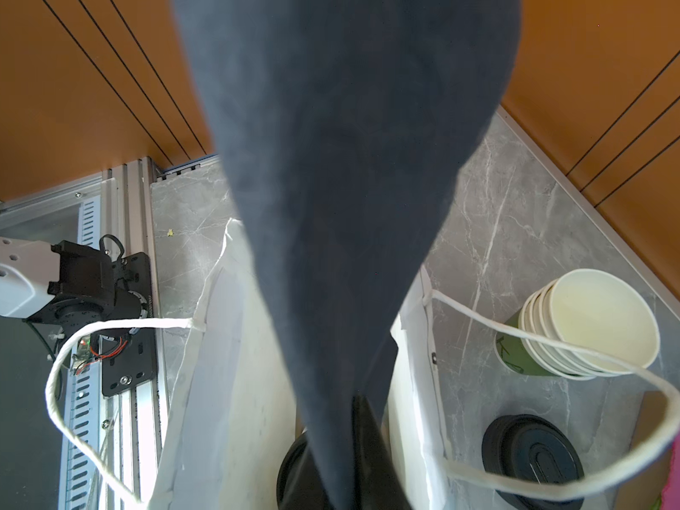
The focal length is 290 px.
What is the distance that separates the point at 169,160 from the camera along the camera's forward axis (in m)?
0.61

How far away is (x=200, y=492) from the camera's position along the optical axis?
16.2cm

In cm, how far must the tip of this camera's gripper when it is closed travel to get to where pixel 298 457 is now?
18.5

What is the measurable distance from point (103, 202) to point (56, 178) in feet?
0.37

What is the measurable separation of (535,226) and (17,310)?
682 millimetres

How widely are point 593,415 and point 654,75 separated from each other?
42.6cm

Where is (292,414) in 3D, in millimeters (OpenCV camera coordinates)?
(-53, 169, 331)

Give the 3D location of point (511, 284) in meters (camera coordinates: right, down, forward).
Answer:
(0.262, 0.041, 0.434)

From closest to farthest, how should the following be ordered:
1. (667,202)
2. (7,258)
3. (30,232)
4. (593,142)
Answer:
(7,258), (667,202), (593,142), (30,232)

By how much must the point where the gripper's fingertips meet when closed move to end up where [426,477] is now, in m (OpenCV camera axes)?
(0.041, 0.051, 0.042)

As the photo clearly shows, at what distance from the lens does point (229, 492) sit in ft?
0.64

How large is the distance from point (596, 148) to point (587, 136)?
0.081 feet

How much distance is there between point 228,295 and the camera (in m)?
0.20

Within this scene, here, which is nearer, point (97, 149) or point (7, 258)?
point (7, 258)

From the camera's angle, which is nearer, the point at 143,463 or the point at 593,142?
the point at 143,463

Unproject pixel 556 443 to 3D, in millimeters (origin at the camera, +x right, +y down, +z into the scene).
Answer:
(233, 188, 308)

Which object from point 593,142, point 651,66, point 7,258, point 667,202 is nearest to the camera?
point 7,258

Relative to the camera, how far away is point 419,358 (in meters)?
0.15

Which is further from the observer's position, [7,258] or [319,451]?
[7,258]

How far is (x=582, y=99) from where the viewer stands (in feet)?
1.51

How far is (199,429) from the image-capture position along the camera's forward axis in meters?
0.17

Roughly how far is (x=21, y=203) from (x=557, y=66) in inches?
40.15

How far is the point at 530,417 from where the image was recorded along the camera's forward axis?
328 millimetres

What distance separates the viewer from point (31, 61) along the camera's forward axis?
41.1 cm

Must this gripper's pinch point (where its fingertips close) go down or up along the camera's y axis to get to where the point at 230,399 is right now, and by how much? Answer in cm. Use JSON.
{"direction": "down", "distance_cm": 4.4}

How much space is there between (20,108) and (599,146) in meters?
0.93

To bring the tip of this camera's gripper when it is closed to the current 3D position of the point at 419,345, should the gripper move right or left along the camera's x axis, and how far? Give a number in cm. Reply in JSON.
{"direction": "right", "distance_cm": 4.2}
